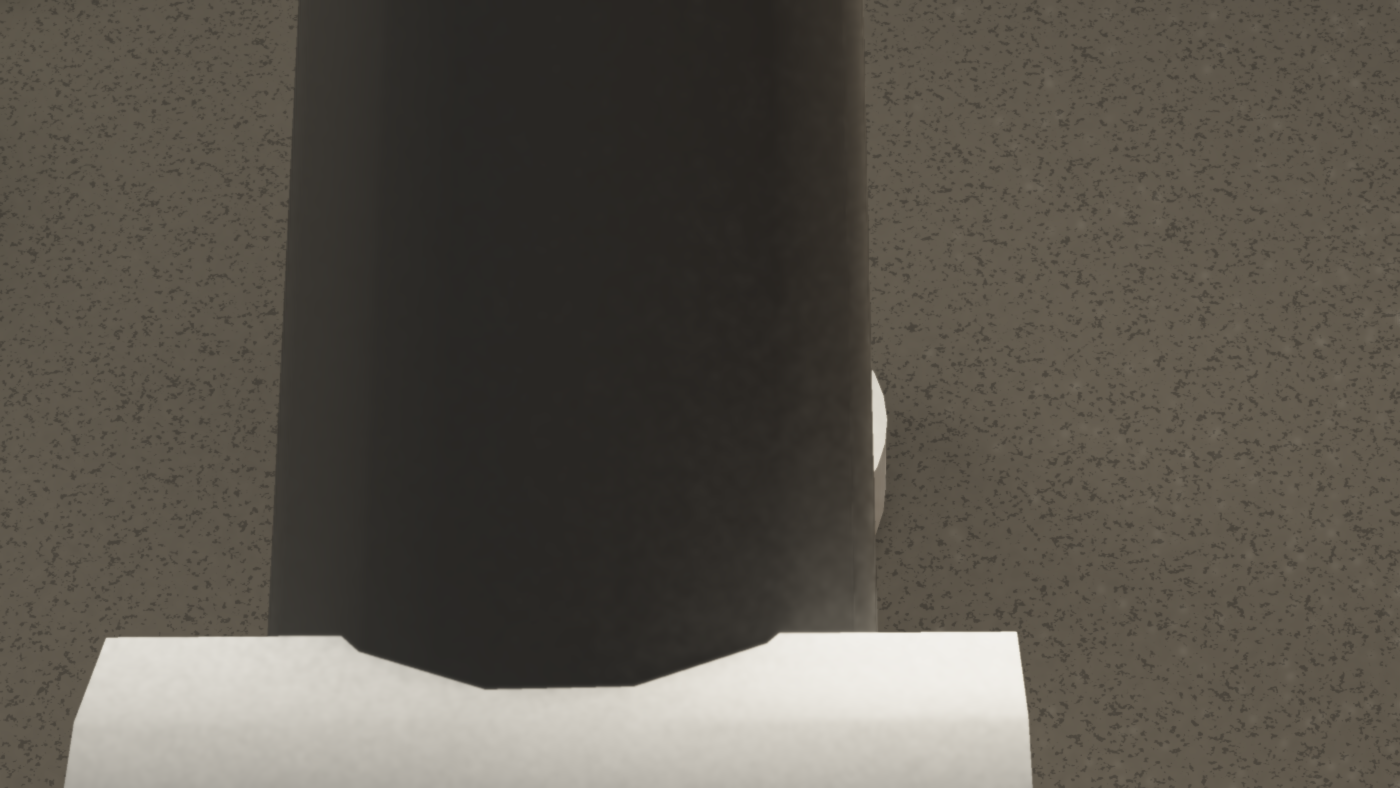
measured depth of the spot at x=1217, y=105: 1106 millimetres
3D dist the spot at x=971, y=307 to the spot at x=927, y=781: 756 millimetres
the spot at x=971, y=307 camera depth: 1054 millimetres
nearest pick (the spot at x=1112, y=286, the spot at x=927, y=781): the spot at x=927, y=781
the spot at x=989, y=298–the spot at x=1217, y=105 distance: 104 millimetres
